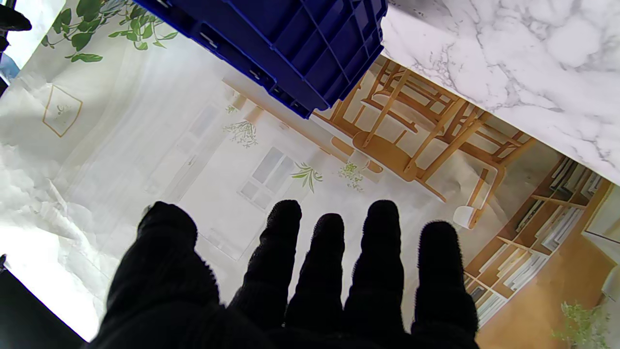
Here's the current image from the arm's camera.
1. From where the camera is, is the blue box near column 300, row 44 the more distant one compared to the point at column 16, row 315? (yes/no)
No.
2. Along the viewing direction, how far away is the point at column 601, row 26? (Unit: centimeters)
Estimated at 15.6 centimeters.
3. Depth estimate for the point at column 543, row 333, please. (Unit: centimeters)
I'd say 56.4 centimeters.
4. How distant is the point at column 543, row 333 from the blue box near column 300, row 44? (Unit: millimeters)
Estimated: 772 millimeters.
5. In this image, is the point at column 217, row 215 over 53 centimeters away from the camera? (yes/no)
Yes.
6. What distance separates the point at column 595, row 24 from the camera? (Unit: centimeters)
Somewhere near 15.7 centimeters.
